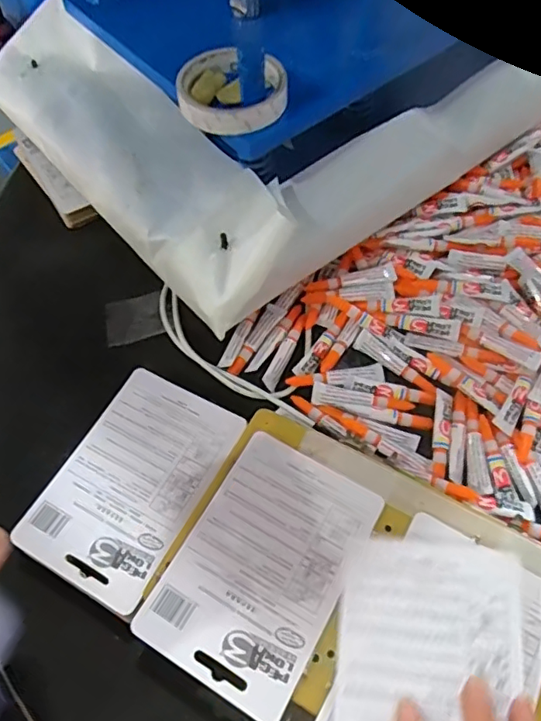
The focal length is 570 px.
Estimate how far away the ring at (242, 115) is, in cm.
46.3
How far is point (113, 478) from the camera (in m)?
0.425
